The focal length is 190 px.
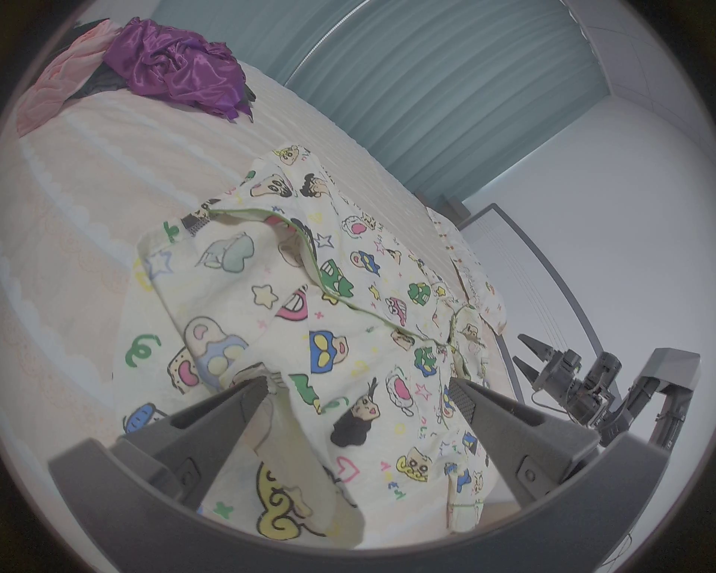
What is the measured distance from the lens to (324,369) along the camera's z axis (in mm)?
144

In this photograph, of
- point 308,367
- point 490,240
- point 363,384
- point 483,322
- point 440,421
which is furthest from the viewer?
point 490,240

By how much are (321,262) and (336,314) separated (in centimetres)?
5.9

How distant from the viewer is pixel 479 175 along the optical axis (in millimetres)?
1380

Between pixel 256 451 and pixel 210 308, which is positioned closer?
pixel 256 451

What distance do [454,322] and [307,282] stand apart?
0.336m

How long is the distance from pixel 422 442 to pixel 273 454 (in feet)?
0.521

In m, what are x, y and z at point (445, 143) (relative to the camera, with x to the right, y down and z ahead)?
(0.685, -1.101, 1.194)

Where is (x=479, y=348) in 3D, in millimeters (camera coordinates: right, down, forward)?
(305, 155, 418)

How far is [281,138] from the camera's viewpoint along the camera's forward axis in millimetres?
323

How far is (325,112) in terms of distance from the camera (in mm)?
1031

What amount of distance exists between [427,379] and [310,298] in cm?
18.5

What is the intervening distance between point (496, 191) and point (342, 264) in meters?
1.757

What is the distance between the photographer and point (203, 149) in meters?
0.166

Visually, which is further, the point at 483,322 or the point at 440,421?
the point at 483,322

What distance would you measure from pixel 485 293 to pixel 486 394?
0.760m

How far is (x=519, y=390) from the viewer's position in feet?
2.108

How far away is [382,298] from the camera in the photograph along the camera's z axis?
25.5cm

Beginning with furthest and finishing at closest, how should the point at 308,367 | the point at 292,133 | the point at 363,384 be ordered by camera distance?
the point at 292,133, the point at 363,384, the point at 308,367

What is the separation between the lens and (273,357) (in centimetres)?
12.0

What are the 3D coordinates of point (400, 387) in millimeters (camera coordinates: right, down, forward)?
(47, 109, 191)

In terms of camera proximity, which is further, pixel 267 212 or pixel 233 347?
pixel 267 212

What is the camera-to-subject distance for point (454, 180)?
1.458 m
